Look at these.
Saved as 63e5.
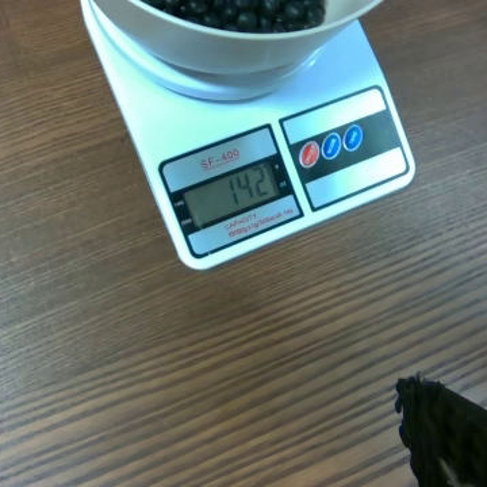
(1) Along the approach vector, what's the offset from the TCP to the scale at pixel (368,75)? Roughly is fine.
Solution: 20 centimetres or so.
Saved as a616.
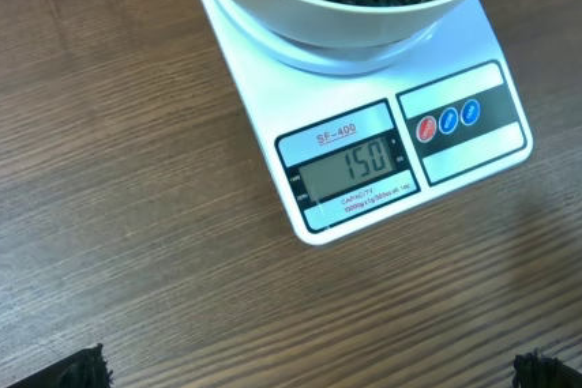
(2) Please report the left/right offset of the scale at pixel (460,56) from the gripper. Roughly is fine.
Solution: Should be 8 centimetres right.
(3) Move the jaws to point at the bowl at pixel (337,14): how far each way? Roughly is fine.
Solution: You'd go 1 centimetre right and 7 centimetres up.
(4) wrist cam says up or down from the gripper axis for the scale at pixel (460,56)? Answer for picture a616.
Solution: Up, in the image.
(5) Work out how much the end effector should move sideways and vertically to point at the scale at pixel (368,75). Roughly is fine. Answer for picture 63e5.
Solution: The offset is 9 centimetres right and 5 centimetres up.
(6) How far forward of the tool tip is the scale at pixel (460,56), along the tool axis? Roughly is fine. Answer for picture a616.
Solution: 20 centimetres along the approach axis.
